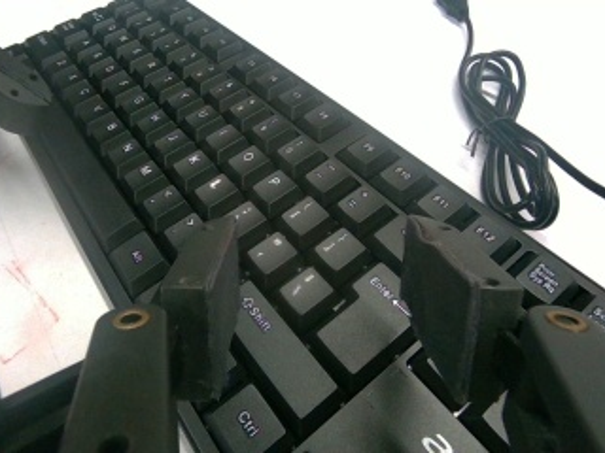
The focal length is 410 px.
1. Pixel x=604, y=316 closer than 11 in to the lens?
Yes.
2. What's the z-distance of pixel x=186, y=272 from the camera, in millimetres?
Roughly 76 mm from the viewpoint.
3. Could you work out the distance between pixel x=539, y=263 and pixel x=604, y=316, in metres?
Roughly 0.022 m in a straight line.
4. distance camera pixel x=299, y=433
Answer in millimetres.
Approximately 113 mm.
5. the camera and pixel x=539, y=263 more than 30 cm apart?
No.
